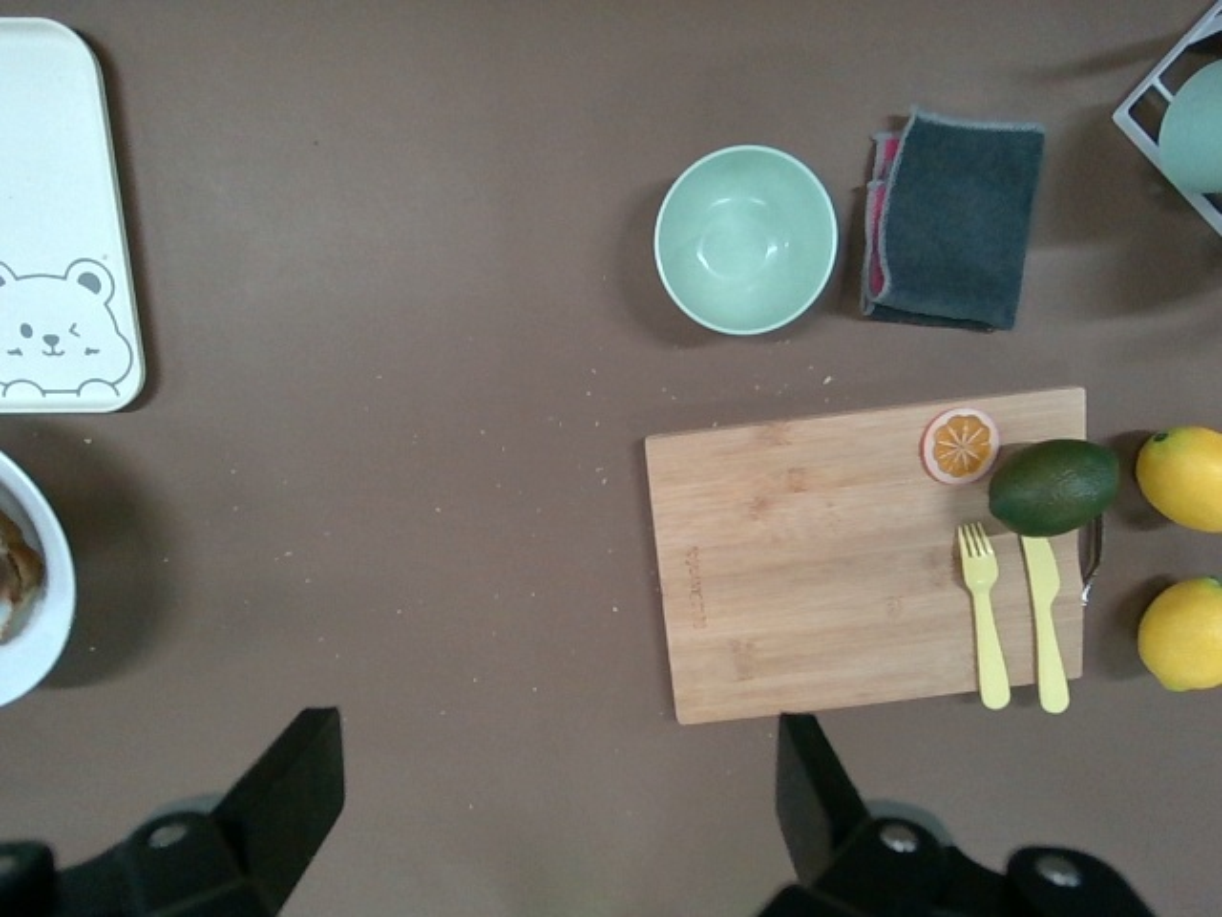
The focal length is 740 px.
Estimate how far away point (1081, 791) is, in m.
0.622
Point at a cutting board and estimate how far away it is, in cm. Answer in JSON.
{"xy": [816, 597], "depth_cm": 57.6}
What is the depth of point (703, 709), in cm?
59.6
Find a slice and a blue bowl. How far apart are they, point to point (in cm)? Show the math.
Slice: pixel (961, 440), depth ≈ 54.8 cm
Blue bowl: pixel (745, 234), depth ≈ 52.2 cm
Difference across the image ≈ 22.0 cm
Depth difference = 54.8 − 52.2 = 2.6 cm
Distance = √(difference across the image² + depth difference²) = √(22.0² + 2.6²) = 22.2 cm
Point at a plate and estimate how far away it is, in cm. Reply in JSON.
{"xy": [27, 658], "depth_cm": 54.0}
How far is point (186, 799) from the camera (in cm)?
62.9
